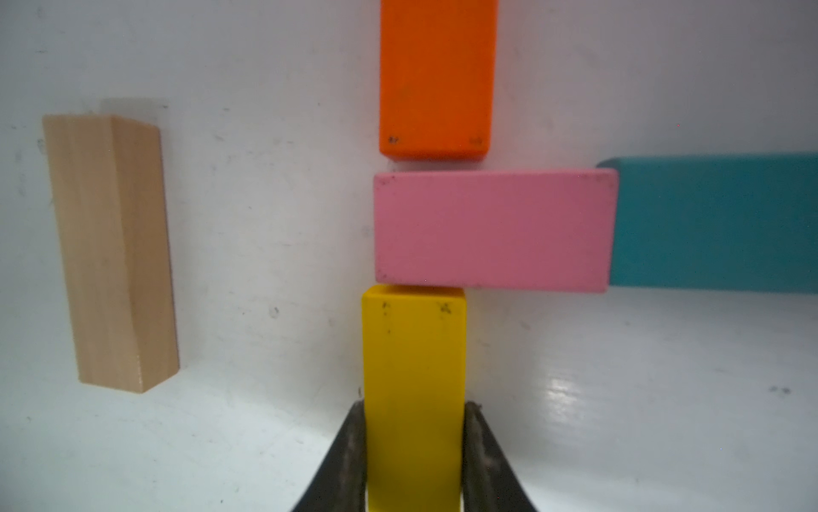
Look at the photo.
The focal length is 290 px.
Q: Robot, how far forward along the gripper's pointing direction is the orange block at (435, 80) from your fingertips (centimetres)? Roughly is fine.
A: Approximately 2 centimetres
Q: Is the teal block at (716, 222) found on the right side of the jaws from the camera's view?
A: Yes
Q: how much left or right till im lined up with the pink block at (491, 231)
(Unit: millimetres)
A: 16 millimetres right
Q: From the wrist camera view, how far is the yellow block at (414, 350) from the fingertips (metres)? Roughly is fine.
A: Approximately 0.03 metres
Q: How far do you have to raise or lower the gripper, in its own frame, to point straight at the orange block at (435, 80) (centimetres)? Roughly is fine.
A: 9 centimetres up
